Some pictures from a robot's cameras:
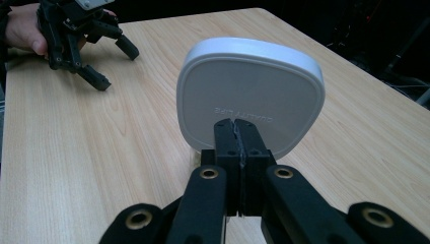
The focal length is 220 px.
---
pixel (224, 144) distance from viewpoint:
88 millimetres
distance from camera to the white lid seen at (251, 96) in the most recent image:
123 millimetres
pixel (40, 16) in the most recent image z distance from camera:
286 millimetres
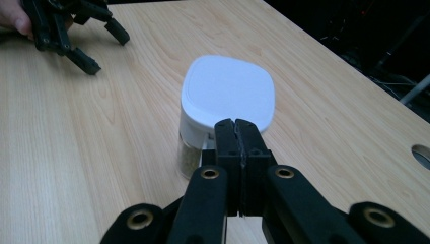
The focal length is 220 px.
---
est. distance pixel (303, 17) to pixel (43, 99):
1901 millimetres
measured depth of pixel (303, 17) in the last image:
1738 millimetres
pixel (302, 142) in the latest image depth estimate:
310 millimetres
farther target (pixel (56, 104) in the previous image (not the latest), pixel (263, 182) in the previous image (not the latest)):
pixel (56, 104) in the previous image (not the latest)
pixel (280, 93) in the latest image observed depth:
371 millimetres
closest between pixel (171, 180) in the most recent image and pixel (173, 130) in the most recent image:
pixel (171, 180) in the most recent image
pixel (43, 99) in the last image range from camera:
281 millimetres
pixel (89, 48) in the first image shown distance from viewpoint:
404 millimetres
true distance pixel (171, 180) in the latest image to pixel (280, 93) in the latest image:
232 millimetres
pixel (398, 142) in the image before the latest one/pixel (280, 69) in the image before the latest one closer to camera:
pixel (280, 69) in the image before the latest one
